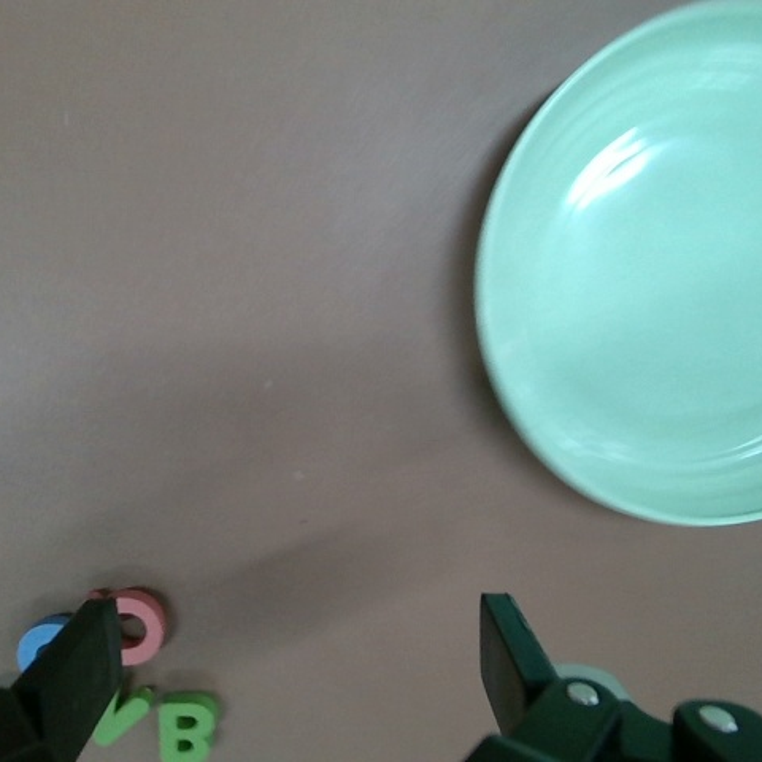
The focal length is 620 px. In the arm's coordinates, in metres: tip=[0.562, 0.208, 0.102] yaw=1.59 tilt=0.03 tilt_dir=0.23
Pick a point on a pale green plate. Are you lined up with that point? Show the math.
Pale green plate: pixel (659, 294)
Spot straight below the gripper: (311, 486)
Error right in the picture ≈ 0.147 m
Error up in the picture ≈ 0.081 m
Picture right, in the arm's axes = (cos(yaw), sin(yaw)) = (cos(1.59), sin(1.59)) = (-0.019, 1.000)
Picture up, in the arm's axes = (-sin(yaw), cos(yaw)) = (-1.000, -0.019)
Move = error right × picture right + error up × picture up = 0.147 × (-0.019, 1.000) + 0.081 × (-1.000, -0.019) = (-0.084, 0.145) m
Target = tip + move = (0.562, 0.208) + (-0.084, 0.145) = (0.478, 0.353) m
Distance to move = √((-0.084)² + 0.145²) = 0.168 m
Lined up (within 0.02 m)? 0.168 ≥ 0.02, so no
